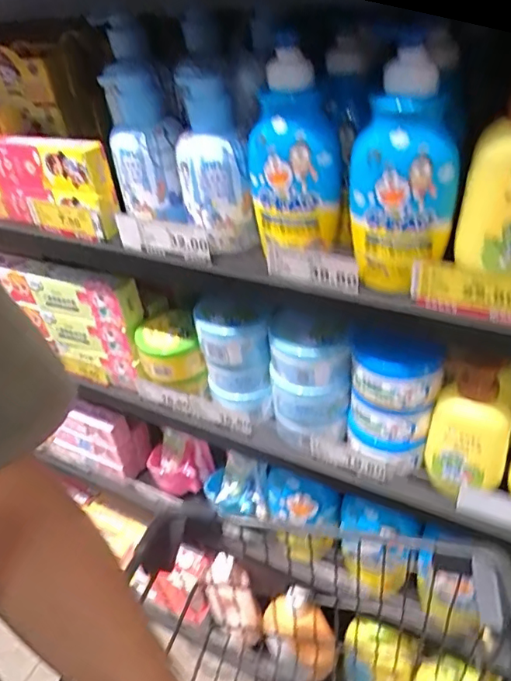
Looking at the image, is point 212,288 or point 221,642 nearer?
point 212,288

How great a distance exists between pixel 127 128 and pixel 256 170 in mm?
154

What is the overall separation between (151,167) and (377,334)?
0.28m

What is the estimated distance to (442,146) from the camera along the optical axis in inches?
15.02

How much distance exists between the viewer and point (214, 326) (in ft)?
1.95

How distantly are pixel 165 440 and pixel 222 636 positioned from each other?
459mm

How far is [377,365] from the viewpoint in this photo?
52.0 cm

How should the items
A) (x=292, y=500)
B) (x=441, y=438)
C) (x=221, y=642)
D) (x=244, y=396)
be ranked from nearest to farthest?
(x=441, y=438)
(x=244, y=396)
(x=292, y=500)
(x=221, y=642)

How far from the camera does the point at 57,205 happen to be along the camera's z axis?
59.9cm

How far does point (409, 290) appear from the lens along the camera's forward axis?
0.44 m

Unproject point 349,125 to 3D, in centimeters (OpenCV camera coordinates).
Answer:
(8.0, -18.2, 45.0)

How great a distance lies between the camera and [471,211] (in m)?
0.40

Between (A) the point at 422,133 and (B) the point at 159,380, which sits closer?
(A) the point at 422,133

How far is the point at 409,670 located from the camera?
80.7 cm

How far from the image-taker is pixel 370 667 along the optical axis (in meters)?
0.88

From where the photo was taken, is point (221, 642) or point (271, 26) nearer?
point (271, 26)

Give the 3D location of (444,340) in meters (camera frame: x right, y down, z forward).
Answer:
(0.160, 0.000, 0.449)

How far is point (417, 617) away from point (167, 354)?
50.4cm

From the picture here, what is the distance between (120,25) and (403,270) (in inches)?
15.03

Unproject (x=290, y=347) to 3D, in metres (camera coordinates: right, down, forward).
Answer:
(0.036, 0.008, 0.556)

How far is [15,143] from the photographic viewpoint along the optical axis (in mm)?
581

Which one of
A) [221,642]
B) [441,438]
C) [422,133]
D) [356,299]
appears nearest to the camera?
[422,133]

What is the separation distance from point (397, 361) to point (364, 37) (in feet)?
0.92
